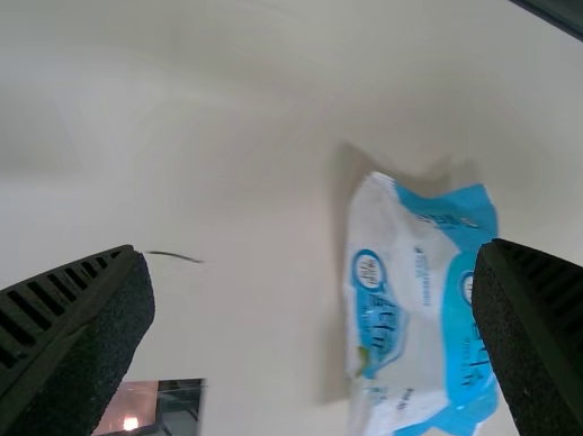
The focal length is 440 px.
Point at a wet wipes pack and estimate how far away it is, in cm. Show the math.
Location: (416, 361)
Endpoints: (420, 197), (420, 435)
Size in the image = 435 - 197 = 238 px
Real size ≈ 11.9 cm
Distance from the camera = focal length * real size / size in the image = 440 * 11.9 / 238 = 22.0 cm
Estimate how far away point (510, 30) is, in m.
0.297
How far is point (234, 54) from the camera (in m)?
0.201
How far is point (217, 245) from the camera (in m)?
0.202
